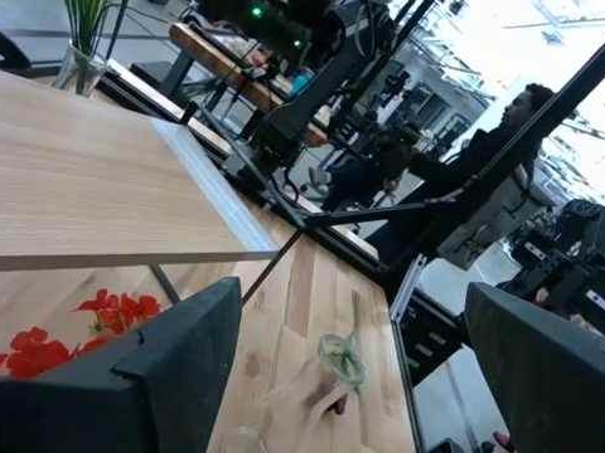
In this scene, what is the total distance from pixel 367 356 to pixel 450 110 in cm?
396.9

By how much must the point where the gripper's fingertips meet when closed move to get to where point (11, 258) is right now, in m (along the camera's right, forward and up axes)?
(-0.160, 0.099, 0.004)

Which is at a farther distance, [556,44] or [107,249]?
[556,44]

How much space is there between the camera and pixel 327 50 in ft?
1.81

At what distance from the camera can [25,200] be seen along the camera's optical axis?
0.24 meters

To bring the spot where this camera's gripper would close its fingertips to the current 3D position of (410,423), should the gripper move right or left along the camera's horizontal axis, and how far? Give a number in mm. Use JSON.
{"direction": "right", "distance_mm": 135}

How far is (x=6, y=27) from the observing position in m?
2.63

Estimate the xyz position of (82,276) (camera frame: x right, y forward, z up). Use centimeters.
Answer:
(-22.0, 41.7, -5.0)

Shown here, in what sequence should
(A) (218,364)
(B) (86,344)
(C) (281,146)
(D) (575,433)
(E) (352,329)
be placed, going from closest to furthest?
1. (D) (575,433)
2. (A) (218,364)
3. (B) (86,344)
4. (E) (352,329)
5. (C) (281,146)

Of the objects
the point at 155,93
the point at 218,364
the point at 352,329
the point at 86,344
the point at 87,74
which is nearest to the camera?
the point at 218,364

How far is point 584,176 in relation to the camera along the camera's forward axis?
369.1 centimetres

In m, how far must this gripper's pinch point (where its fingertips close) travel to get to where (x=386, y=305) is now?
0.74

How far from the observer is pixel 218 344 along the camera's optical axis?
0.291 ft

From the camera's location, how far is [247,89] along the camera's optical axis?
70.09 inches

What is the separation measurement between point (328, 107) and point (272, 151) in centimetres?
133.6

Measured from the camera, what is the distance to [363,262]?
0.87m

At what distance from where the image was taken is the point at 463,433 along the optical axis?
2144mm

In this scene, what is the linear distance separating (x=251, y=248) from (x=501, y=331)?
28.1 cm

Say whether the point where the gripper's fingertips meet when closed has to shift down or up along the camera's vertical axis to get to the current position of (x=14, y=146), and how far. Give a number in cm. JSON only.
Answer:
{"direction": "up", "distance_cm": 7.1}

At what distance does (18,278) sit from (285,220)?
50.7 centimetres

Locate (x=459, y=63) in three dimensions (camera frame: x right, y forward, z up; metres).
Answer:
(1.628, 4.153, 1.693)

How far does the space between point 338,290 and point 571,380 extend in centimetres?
67.7

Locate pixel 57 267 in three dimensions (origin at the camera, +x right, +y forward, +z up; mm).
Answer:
(-135, 229, -23)

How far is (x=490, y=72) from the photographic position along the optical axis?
4.02 metres

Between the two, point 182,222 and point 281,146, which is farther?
point 281,146

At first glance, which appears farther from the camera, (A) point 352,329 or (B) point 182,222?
(A) point 352,329

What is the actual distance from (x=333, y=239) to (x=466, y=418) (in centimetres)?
198.4
